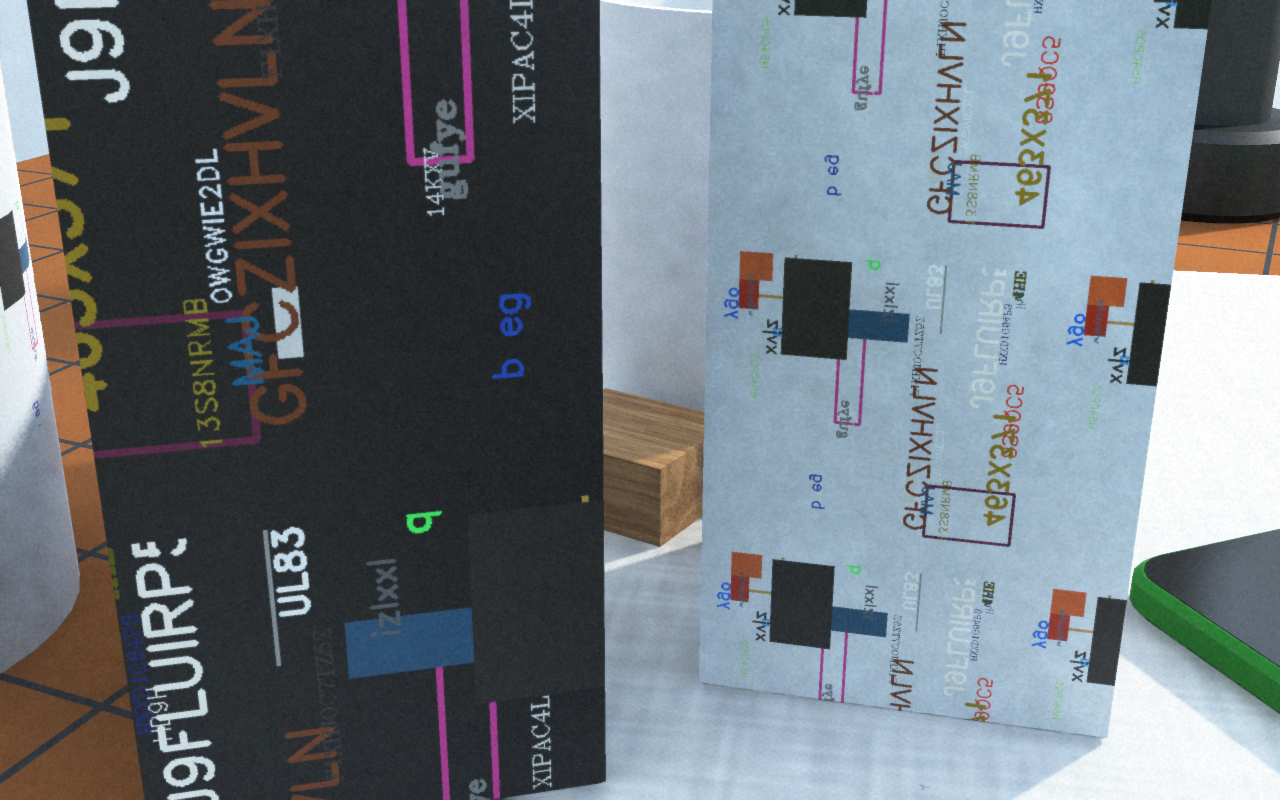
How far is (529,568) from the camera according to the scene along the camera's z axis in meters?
0.22

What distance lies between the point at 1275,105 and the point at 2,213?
11.648ft

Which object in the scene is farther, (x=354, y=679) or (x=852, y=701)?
(x=852, y=701)

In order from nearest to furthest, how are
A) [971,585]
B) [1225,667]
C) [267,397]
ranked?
[267,397]
[971,585]
[1225,667]

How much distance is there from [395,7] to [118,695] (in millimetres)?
143

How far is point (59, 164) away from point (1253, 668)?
20.9cm

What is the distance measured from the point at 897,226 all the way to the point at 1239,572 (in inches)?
4.55

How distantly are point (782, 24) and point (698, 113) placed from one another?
9.9 cm

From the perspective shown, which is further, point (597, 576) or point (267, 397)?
point (597, 576)

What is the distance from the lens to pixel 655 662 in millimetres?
273

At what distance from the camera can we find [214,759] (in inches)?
8.65

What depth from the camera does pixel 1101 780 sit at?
0.789 feet

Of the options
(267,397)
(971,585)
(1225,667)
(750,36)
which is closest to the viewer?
(267,397)

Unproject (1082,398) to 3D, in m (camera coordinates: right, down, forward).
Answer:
(0.069, 0.000, 0.230)

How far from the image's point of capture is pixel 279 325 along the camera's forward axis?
198 mm

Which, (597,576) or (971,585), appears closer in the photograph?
(597,576)

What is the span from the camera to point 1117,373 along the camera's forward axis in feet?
0.74

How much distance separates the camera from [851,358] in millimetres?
237

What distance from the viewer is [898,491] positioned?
24.3 cm

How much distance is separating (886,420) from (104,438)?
0.12 metres

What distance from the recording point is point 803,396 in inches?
9.49

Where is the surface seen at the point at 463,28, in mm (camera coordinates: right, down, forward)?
(-23, -48, 190)

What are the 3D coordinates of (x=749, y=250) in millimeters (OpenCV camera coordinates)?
(17, -24, 234)
